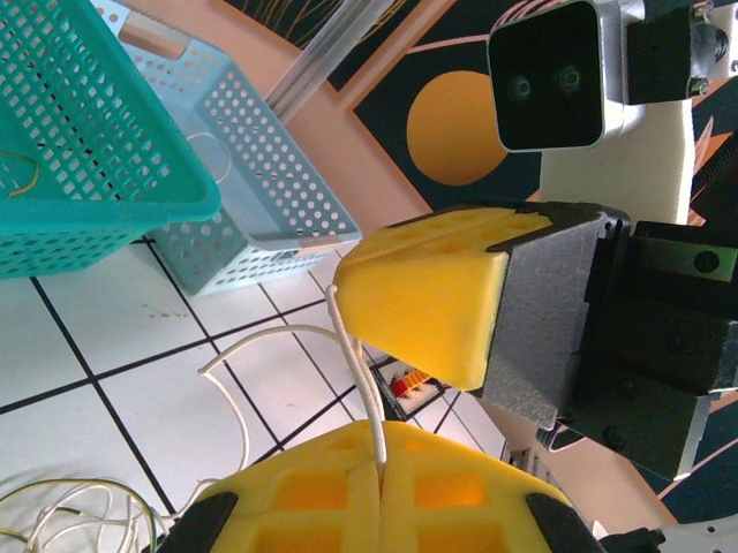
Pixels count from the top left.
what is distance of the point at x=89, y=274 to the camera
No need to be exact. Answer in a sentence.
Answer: Looking through the camera, the point at x=89, y=274 is about 32 centimeters away.
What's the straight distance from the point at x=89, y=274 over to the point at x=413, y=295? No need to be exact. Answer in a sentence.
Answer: In the real scene, the point at x=89, y=274 and the point at x=413, y=295 are separated by 29 centimeters, point to point.
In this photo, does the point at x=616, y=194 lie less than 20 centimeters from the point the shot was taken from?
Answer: Yes.
